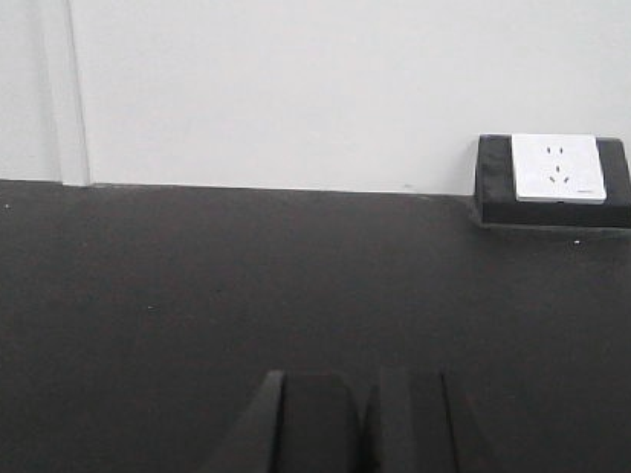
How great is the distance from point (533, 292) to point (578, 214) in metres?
0.15

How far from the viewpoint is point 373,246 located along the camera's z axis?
679mm

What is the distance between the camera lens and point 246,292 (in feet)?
1.94

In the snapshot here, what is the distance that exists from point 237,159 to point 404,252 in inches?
9.57

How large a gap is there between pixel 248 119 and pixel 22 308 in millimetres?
325

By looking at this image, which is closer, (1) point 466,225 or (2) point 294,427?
(2) point 294,427

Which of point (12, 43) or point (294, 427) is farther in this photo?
point (12, 43)

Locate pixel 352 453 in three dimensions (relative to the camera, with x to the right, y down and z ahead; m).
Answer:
(0.005, 0.028, 0.097)

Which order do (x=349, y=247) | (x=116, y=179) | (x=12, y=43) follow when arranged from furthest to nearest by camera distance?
(x=116, y=179) > (x=12, y=43) > (x=349, y=247)

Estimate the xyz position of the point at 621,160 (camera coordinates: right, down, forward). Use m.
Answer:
(0.306, -0.076, 0.742)

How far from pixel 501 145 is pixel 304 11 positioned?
240 millimetres

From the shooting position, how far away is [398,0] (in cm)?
73.8

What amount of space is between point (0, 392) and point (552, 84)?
1.876 ft

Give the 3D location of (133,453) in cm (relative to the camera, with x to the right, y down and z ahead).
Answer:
(-9.5, 11.5, 40.8)

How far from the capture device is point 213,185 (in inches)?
32.92

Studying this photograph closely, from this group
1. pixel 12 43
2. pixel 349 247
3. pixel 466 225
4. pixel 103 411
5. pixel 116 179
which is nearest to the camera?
pixel 103 411

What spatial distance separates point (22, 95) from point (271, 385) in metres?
0.78

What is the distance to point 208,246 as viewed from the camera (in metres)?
0.68

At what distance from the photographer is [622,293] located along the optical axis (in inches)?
23.13

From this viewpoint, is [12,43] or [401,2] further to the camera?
[12,43]

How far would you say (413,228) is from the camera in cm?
72.1

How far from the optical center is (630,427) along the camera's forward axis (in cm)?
42.5

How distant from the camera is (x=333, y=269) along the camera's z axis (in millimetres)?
631
